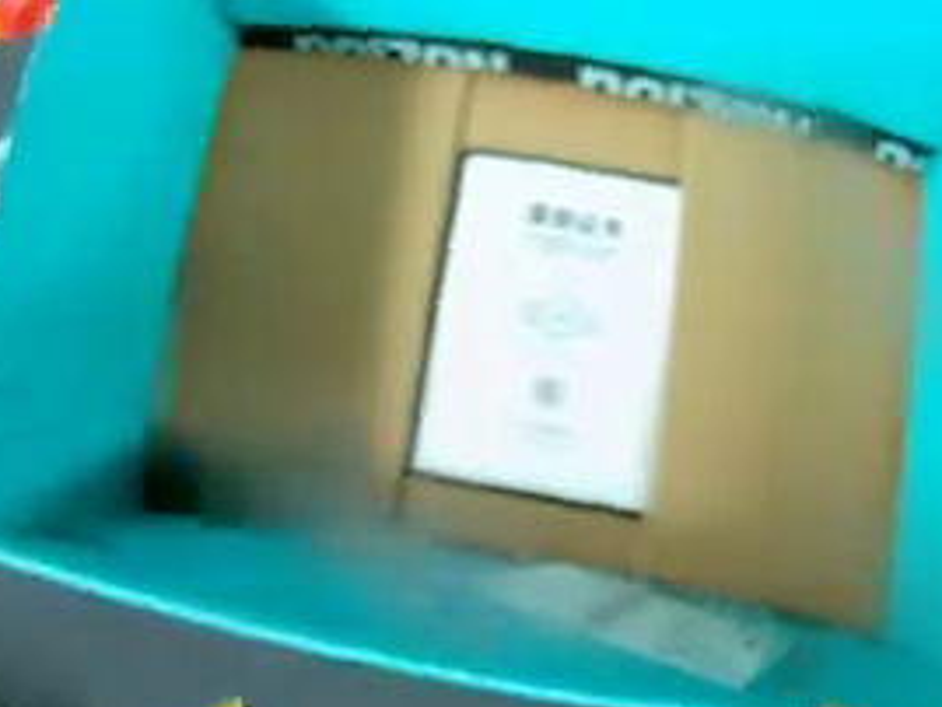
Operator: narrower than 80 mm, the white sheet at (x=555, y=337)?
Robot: no
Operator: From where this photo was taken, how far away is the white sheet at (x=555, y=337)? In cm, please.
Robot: 35.0 cm
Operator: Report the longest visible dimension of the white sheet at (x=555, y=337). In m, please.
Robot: 0.164 m
